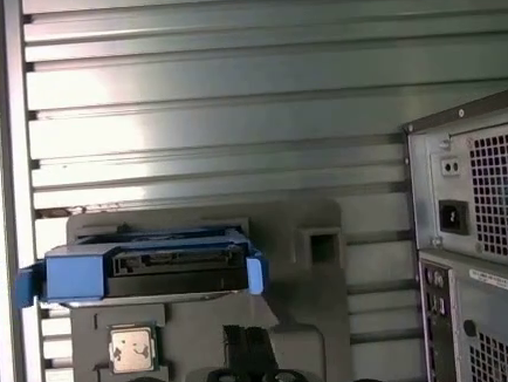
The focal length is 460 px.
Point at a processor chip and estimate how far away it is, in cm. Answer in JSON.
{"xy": [132, 343], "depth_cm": 34.9}
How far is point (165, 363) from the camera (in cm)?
36.0
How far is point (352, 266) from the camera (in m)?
0.375
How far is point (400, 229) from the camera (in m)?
0.377
